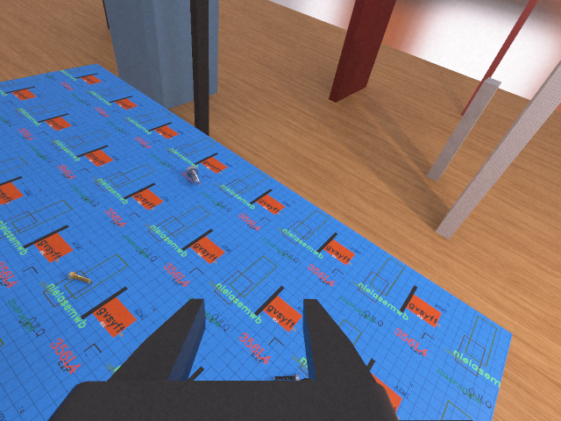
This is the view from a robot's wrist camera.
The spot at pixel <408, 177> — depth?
~2.10 meters
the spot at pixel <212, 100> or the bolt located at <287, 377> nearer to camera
The bolt located at <287, 377>
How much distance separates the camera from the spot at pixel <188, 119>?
~2.18 meters
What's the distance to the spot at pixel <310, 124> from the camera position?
~2.39 meters
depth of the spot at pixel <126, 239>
~0.50 meters
